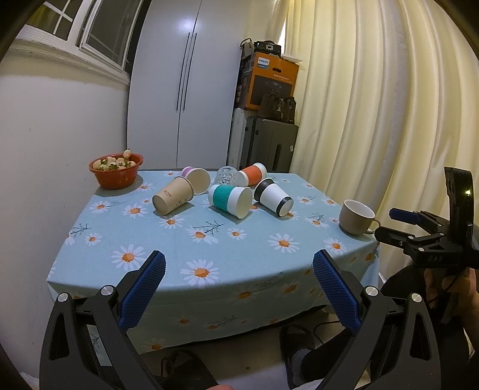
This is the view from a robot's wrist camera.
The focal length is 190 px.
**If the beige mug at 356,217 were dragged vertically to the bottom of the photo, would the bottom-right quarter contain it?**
yes

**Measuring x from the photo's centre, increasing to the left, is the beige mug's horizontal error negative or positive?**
negative

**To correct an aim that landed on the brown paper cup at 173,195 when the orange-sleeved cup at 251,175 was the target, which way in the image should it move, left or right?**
right

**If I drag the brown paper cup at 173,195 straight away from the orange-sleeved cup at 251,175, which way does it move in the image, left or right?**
left

